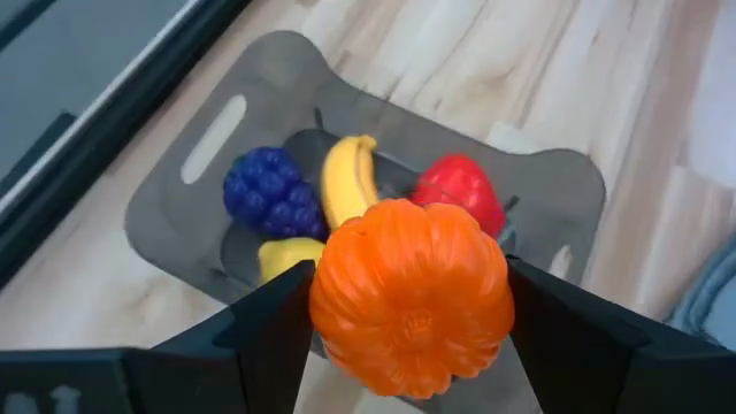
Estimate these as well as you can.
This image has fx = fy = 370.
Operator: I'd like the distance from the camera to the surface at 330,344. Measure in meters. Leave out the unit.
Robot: 0.087
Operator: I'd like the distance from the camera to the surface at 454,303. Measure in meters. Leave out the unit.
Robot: 0.082
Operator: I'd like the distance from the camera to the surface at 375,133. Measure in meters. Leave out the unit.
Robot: 0.267
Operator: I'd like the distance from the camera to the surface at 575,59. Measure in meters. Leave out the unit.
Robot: 0.304
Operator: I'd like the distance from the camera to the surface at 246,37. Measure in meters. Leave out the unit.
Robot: 0.303
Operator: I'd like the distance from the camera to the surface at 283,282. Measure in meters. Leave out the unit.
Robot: 0.090
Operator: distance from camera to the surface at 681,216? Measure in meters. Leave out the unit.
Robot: 0.258
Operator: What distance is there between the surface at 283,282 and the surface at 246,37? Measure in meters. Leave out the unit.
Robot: 0.279
